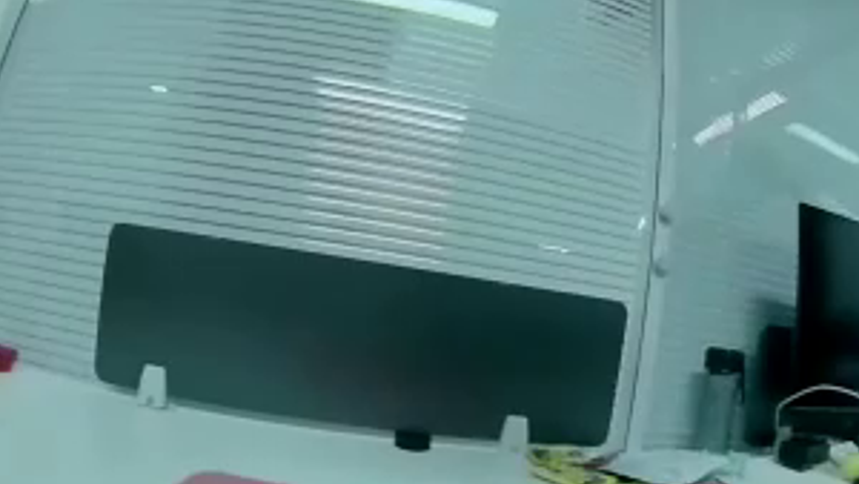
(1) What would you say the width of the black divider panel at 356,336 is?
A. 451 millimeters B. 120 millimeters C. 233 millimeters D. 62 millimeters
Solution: C.
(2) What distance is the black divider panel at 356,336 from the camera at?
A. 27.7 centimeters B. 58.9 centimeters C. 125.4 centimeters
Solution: B.
